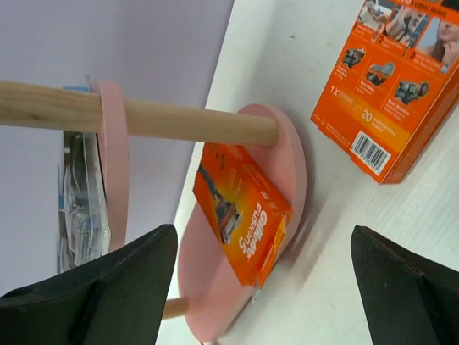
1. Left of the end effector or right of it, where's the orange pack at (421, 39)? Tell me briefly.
For the orange pack at (421, 39), it's right.
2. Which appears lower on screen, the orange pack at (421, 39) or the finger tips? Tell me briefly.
In the frame, the finger tips appear lower than the orange pack at (421, 39).
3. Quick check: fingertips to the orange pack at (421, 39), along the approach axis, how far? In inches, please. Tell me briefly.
Around 5.0 in forward.
